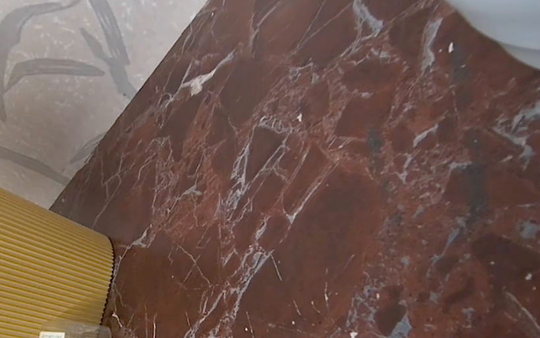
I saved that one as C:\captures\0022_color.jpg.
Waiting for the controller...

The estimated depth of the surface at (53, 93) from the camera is 589 mm.
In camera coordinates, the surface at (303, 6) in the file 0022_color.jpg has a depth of 402 mm.
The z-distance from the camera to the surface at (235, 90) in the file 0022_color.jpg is 426 mm.
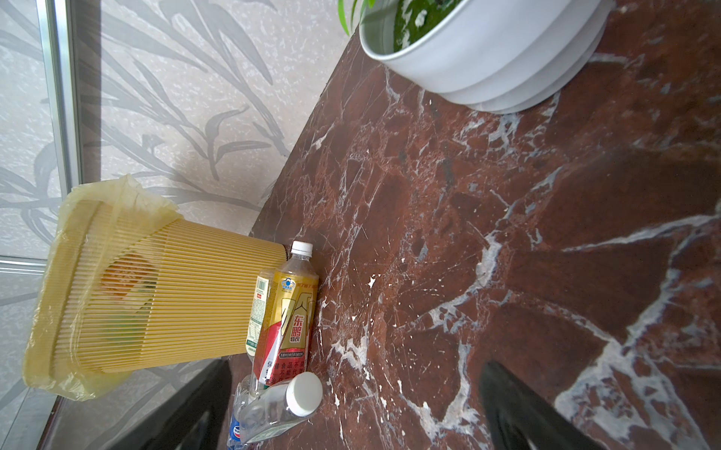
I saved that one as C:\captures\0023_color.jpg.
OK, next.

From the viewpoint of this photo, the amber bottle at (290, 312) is 342 mm away.
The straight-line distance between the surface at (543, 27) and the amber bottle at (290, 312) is 344 mm.
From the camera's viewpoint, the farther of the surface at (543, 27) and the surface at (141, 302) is the surface at (141, 302).
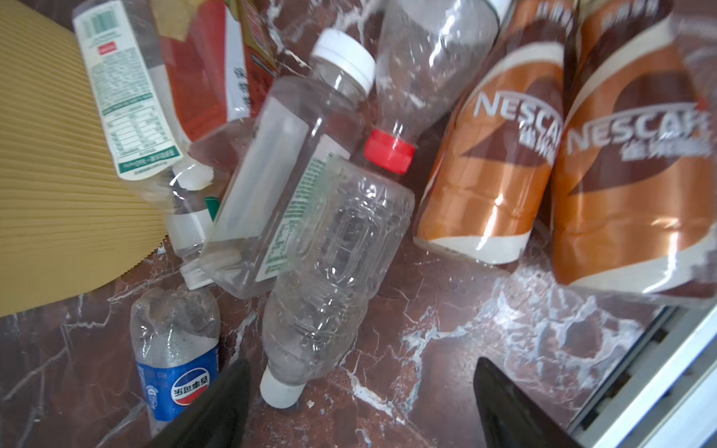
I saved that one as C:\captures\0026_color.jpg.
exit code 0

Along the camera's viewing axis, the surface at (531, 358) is 172 mm out.
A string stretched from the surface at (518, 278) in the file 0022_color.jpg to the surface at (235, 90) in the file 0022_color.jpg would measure 273 mm.
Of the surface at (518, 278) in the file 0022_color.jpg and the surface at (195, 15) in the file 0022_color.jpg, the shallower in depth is the surface at (518, 278) in the file 0022_color.jpg.
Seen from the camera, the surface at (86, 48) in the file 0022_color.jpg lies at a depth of 561 mm.
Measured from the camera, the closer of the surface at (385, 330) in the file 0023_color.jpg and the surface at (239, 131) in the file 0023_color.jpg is the surface at (385, 330) in the file 0023_color.jpg.
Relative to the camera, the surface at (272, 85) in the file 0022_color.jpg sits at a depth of 393 mm.
